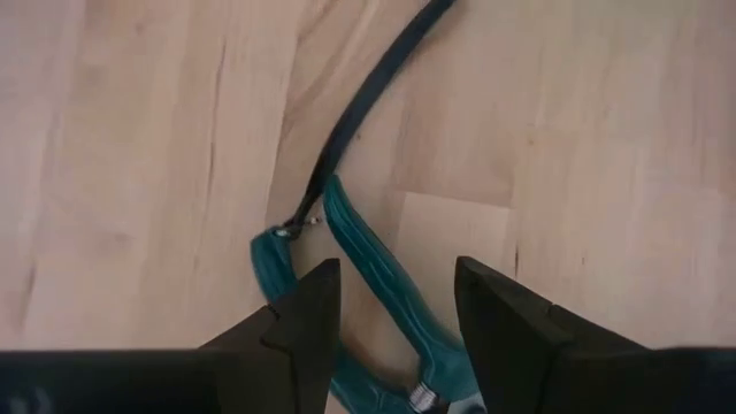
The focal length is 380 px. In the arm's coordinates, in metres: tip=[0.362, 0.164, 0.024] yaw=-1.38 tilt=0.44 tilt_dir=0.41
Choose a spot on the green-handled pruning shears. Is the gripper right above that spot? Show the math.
Green-handled pruning shears: pixel (368, 270)
Where the gripper would land: (400, 265)
Error right in the image ≈ -0.012 m
Error up in the image ≈ -0.002 m
Image right, in the arm's axes = (cos(yaw), sin(yaw)) = (cos(-1.38), sin(-1.38)) = (0.190, -0.982)
Image up, in the arm's axes = (-sin(yaw), cos(yaw)) = (0.982, 0.190)
Move = error right × image right + error up × image up = -0.012 × (0.190, -0.982) + (-0.002) × (0.982, 0.190) = (-0.004, 0.011) m
Target = tip + move = (0.362, 0.164) + (-0.004, 0.011) = (0.358, 0.175) m
Length of the move = √((-0.004)² + 0.011²) = 0.012 m
Lined up (within 0.02 m)? 0.012 < 0.02, so yes
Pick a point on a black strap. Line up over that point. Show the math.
Black strap: pixel (359, 105)
Where the gripper would land: (400, 265)
Error right in the image ≈ -0.016 m
Error up in the image ≈ 0.059 m
Image right, in the arm's axes = (cos(yaw), sin(yaw)) = (cos(-1.38), sin(-1.38)) = (0.190, -0.982)
Image up, in the arm's axes = (-sin(yaw), cos(yaw)) = (0.982, 0.190)
Move = error right × image right + error up × image up = -0.016 × (0.190, -0.982) + 0.059 × (0.982, 0.190) = (0.055, 0.027) m
Target = tip + move = (0.362, 0.164) + (0.055, 0.027) = (0.417, 0.191) m
Length of the move = √(0.055² + 0.027²) = 0.061 m
Already lined up (within 0.02 m)? 0.061 ≥ 0.02, so no
